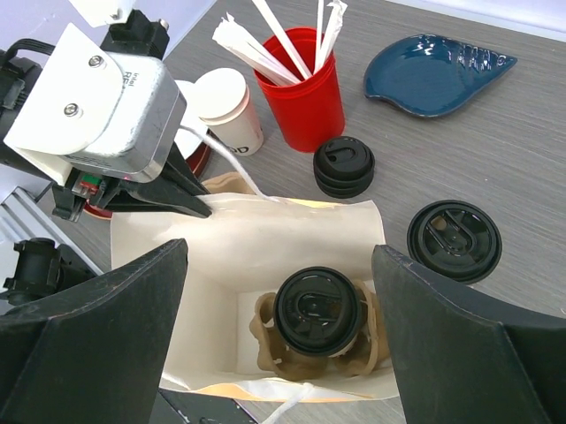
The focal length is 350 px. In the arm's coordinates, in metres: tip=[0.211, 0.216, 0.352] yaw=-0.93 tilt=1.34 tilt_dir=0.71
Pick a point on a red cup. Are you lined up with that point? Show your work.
Red cup: pixel (307, 109)
Spot straight below the gripper: (337, 321)
Error right in the picture ≈ -0.030 m
Error up in the picture ≈ 0.282 m
Picture right, in the arm's axes = (cos(yaw), sin(yaw)) = (cos(-0.93), sin(-0.93)) = (0.598, -0.802)
Picture up, in the arm's axes = (-sin(yaw), cos(yaw)) = (0.802, 0.598)
Move = error right · picture right + error up · picture up = -0.030 · (0.598, -0.802) + 0.282 · (0.802, 0.598) = (0.208, 0.193) m
Goal = tip + move = (0.211, 0.216) + (0.208, 0.193) = (0.419, 0.409) m
Distance to move = √(0.208² + 0.193²) = 0.284 m
Lined up (within 0.02 m)? 0.284 ≥ 0.02, so no
